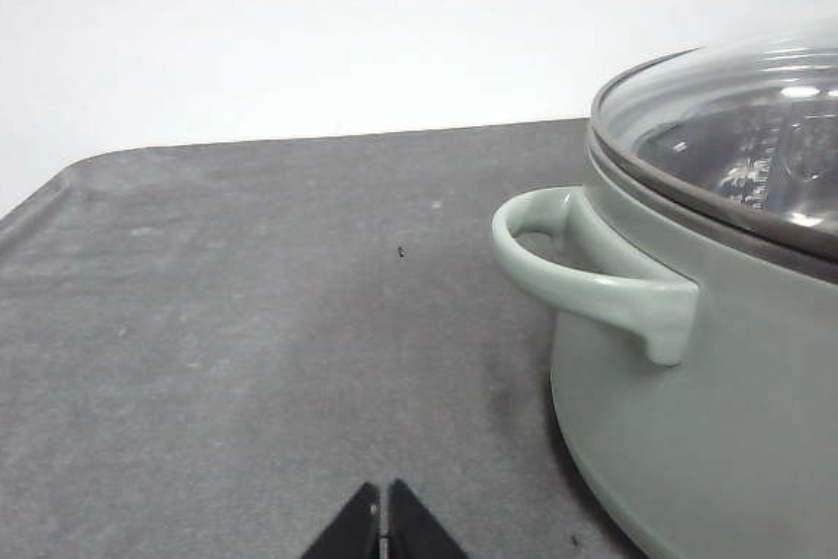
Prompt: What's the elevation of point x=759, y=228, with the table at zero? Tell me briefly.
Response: Its height is 14.4cm.

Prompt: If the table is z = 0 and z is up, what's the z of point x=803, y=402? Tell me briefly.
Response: It's 10.9cm up.

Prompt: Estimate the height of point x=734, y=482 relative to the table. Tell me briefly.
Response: It's 7.7cm up.

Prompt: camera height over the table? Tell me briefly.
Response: It's 21.3cm up.

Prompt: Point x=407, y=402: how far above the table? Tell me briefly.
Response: It's 0.0cm up.

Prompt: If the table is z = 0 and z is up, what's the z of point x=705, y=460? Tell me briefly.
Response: It's 7.8cm up.

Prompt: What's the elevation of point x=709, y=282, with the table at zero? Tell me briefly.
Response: Its height is 12.8cm.

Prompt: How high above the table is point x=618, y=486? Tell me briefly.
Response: It's 4.4cm up.

